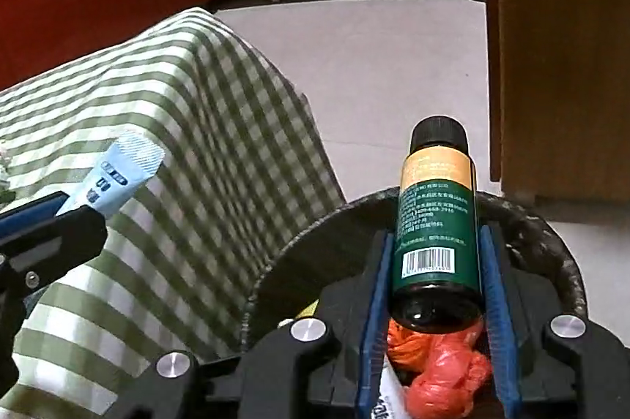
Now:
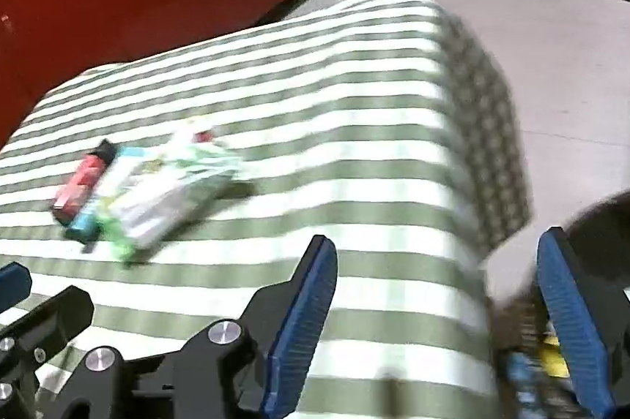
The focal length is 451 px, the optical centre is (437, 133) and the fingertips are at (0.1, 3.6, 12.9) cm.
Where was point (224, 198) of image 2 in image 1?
out of view
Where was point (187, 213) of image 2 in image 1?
out of view
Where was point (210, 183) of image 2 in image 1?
out of view
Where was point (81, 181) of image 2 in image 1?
out of view
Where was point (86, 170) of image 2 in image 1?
out of view
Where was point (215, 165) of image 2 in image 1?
out of view
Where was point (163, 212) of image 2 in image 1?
out of view
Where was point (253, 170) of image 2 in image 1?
[18, 181]
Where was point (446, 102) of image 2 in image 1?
[159, 119]
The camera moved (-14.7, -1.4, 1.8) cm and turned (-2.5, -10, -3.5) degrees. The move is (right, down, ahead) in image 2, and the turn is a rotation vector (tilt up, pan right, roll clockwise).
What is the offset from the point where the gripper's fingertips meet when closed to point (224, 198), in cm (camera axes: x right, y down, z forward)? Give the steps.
Match in image 1: out of view, so can't triangulate
Depth by eye ≈ 22.3 cm
Right of the camera ≈ -11.5 cm
Down from the camera ≈ 3.5 cm
Offset = (right, down, depth) - fingertips = (-11.5, 3.5, 22.3) - (0.1, 3.6, 12.9) = (-11.6, -0.1, 9.4) cm
Would the fingertips close on that exact spot? no
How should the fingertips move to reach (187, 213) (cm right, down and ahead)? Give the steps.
Match in image 1: out of view, so can't triangulate
Depth by eye ≈ 20.6 cm
Right of the camera ≈ -13.0 cm
Down from the camera ≈ 4.2 cm
Offset = (right, down, depth) - fingertips = (-13.0, 4.2, 20.6) - (0.1, 3.6, 12.9) = (-13.1, 0.6, 7.7) cm
Would the fingertips close on that exact spot? no
